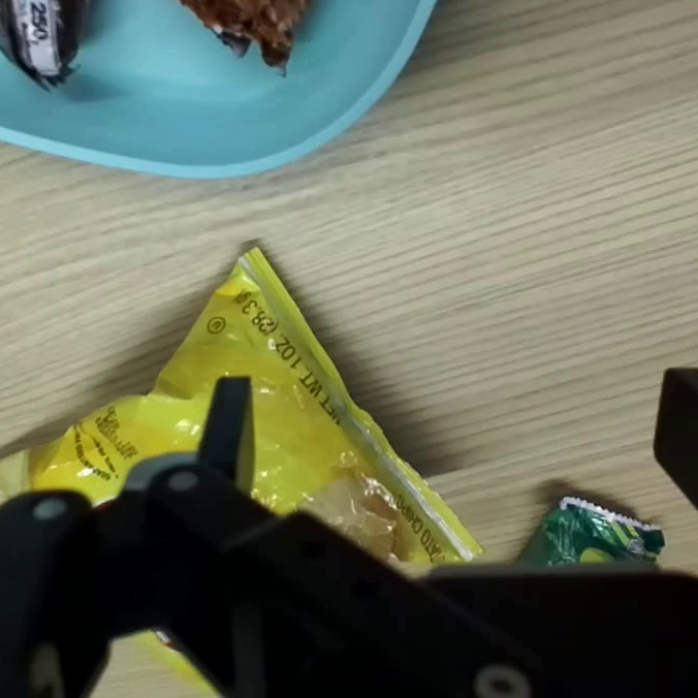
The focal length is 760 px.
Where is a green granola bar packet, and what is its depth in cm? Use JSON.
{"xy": [590, 534], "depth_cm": 29.8}
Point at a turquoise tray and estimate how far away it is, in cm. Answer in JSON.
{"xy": [167, 107], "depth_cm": 22.4}
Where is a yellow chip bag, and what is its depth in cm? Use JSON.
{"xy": [328, 467], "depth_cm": 24.4}
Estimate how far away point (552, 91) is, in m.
0.227
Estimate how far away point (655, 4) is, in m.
0.216
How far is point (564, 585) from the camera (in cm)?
9.4
